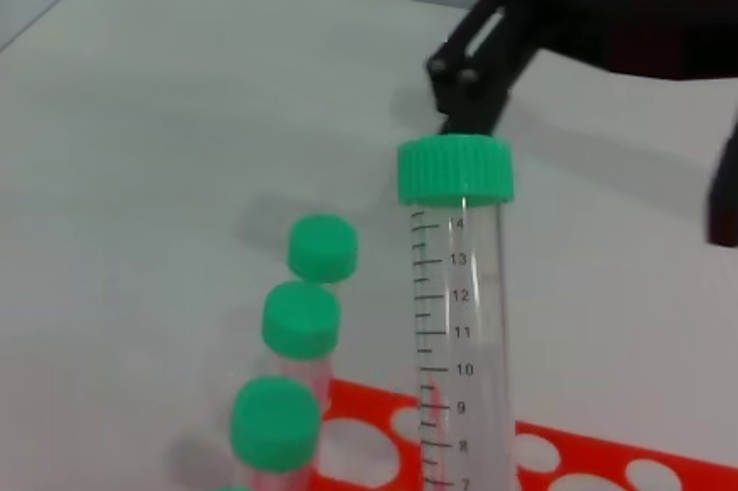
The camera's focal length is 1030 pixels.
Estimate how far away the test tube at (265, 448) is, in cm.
23.6
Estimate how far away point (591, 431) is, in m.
0.407
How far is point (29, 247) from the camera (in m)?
0.476
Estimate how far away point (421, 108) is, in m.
0.627
